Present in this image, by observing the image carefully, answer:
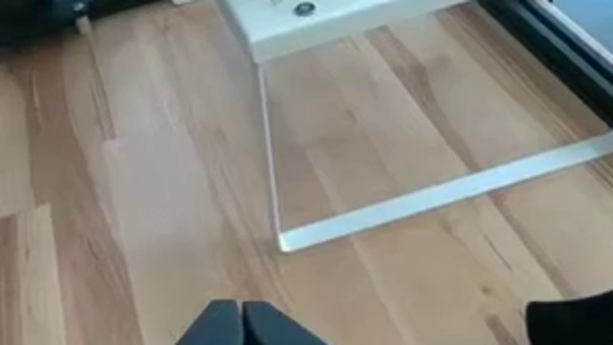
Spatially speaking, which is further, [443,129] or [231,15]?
[443,129]

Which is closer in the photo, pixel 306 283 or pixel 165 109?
pixel 306 283

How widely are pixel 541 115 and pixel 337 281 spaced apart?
0.189m

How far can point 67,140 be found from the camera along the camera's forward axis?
49.3 centimetres

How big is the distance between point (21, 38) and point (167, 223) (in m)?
0.263

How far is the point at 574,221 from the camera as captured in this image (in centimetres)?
41.7

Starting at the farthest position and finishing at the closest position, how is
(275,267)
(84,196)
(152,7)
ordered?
(152,7)
(84,196)
(275,267)

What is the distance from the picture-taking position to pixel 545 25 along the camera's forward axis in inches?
20.57

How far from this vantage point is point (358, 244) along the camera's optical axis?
41.2 centimetres

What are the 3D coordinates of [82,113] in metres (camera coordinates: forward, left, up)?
(0.513, 0.177, 0.047)

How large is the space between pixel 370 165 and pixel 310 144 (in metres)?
0.045

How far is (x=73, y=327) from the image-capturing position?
0.376 m

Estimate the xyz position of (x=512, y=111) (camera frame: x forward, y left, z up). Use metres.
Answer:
(0.485, -0.134, 0.040)

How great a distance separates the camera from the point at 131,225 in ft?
1.408

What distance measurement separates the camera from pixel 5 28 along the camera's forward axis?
0.568 m

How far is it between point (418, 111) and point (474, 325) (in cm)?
17.2

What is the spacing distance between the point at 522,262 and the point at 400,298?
7.1 cm

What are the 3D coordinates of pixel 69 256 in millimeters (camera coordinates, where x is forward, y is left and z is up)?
(413, 152, -54)

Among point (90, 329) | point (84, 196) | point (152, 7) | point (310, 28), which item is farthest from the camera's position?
point (152, 7)

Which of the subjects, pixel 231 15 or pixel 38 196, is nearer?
pixel 231 15

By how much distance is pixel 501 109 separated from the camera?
488mm

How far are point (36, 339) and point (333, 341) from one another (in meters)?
0.172

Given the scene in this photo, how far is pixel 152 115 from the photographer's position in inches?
19.92
